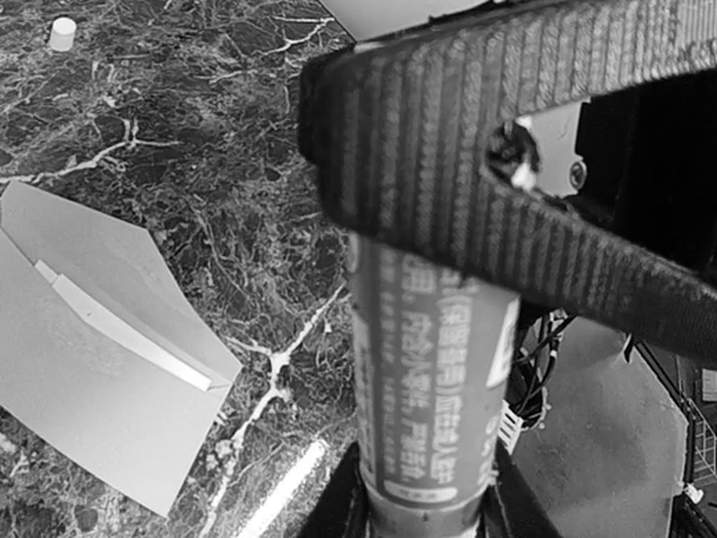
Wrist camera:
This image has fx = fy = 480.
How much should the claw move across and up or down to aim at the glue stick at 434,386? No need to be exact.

Right by 0.00 m / up by 0.04 m.

